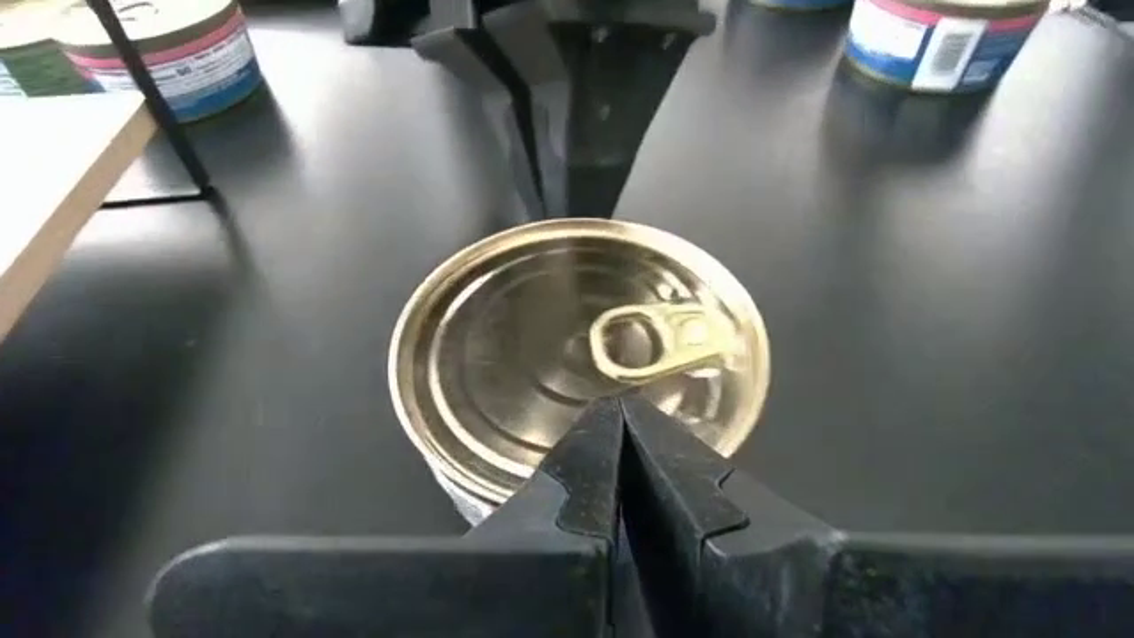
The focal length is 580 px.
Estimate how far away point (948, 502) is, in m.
0.147
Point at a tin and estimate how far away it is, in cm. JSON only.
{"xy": [934, 46], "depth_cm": 26.8}
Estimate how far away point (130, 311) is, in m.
0.206
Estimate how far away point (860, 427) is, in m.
0.163
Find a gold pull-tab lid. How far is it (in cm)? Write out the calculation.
Location: (691, 326)
Edges: (592, 355), (727, 321)
Apparent span = √((727 − 592)² + (355 − 321)²) = 139 px
True span ≈ 3.1 cm
Distance from the camera = focal length × true span / apparent span = 580 × 3.1 / 139 = 12.9 cm
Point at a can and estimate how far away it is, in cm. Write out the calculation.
Location: (576, 311)
Edges: (393, 401), (753, 306)
Apparent span = √((753 − 393)² + (401 − 306)²) = 372 px
True span ≈ 8.0 cm
Distance from the camera = focal length × true span / apparent span = 580 × 8.0 / 372 = 12.5 cm
